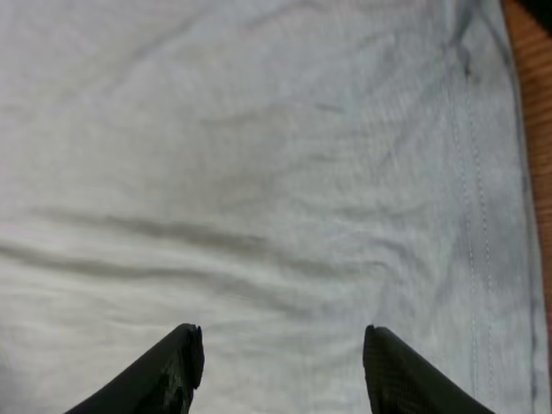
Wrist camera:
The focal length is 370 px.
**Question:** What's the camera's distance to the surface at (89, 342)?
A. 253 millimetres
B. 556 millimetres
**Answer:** A

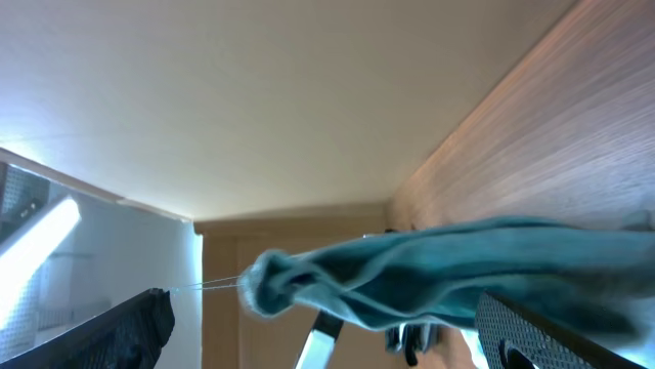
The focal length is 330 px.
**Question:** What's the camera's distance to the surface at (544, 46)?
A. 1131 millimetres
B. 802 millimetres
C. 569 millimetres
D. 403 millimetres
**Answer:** D

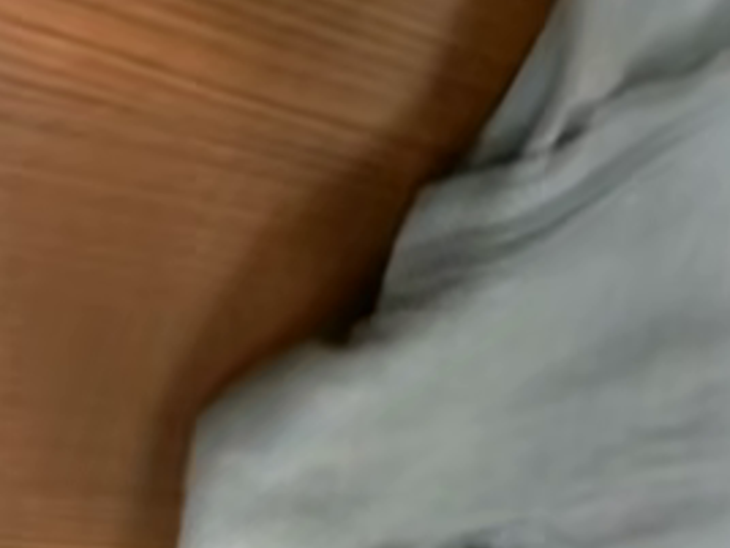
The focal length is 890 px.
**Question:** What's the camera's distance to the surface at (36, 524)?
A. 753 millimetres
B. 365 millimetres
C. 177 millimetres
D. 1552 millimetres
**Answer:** C

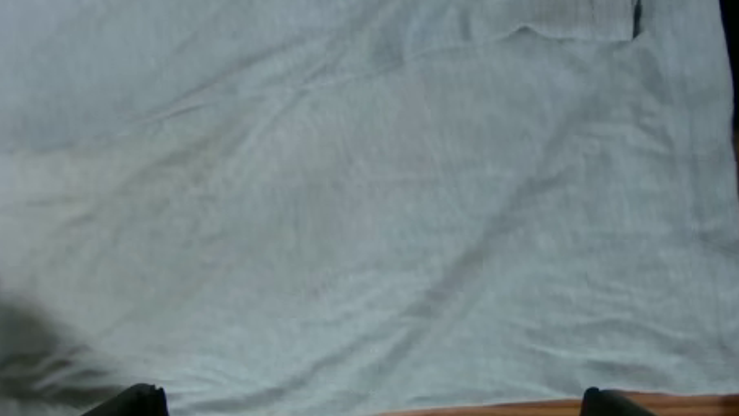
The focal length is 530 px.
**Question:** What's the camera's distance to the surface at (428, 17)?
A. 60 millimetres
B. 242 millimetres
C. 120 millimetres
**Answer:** B

